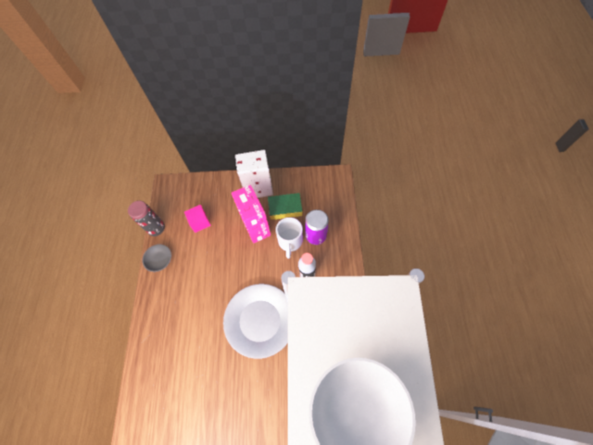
the bowl at (157, 258) distance from lens (mm) = 1096
further back: the bottle at (307, 266) or the spot at pixel (346, 59) = spot at pixel (346, 59)
measured depth of the spot at pixel (410, 385) (mm) = 382
the can at (316, 226) depth (from camera) (mm) = 992
the spot at pixel (489, 426) vs the spot at pixel (46, 408) closest = spot at pixel (489, 426)
the mug at (289, 233) depth estimate (mm) = 1115
closer to viewer the spot at pixel (14, 432) vs the spot at pixel (310, 215) = spot at pixel (310, 215)
3D distance between the bowl at (157, 258) and the bottle at (307, 266) (mm) = 492
